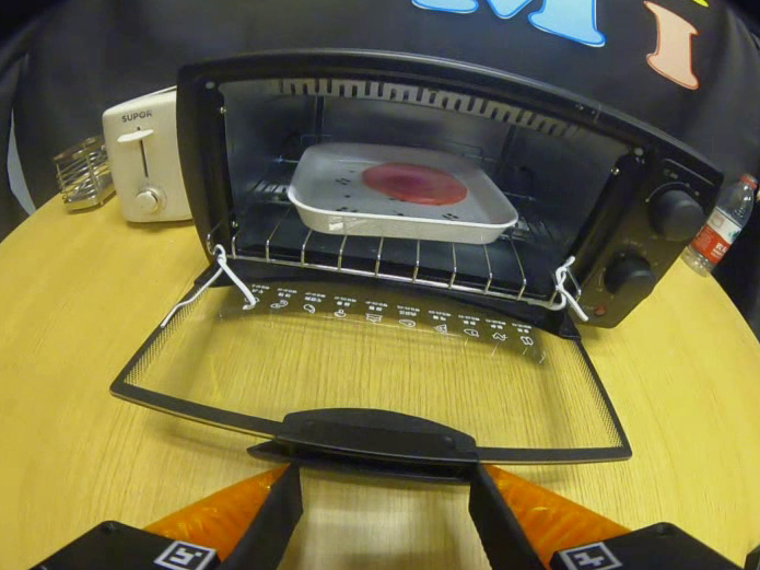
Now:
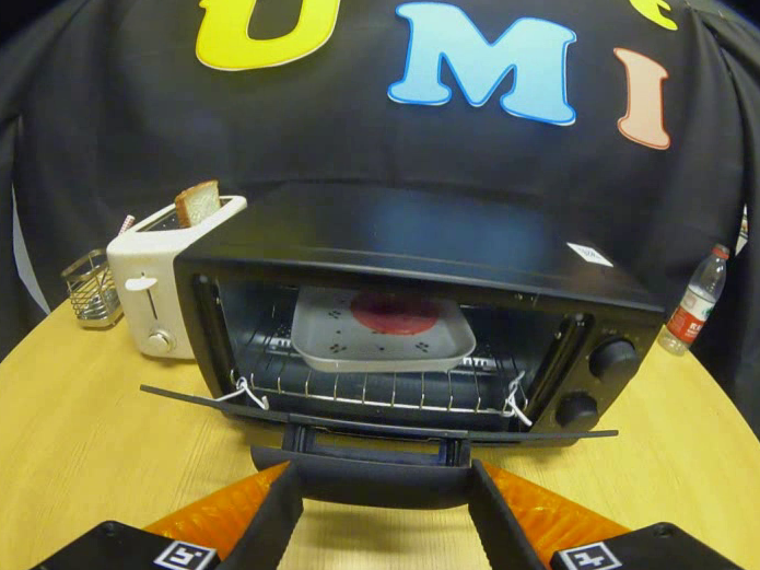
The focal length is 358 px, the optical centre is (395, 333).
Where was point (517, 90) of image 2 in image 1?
[546, 11]
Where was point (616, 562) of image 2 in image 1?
on the gripper
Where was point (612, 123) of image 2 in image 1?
[642, 56]
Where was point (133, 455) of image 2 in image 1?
[100, 337]
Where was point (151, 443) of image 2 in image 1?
[122, 321]
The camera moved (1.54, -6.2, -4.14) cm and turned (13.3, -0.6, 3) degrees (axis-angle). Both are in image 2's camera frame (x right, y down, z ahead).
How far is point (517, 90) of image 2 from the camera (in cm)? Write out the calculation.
Same point in image 1: (546, 11)
Lens distortion: too large to triangulate
Estimated depth ≈ 49.2 cm
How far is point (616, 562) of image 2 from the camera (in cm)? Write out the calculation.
Same point in image 1: it moves with the camera, so can't triangulate
Estimated depth ≈ 5.7 cm
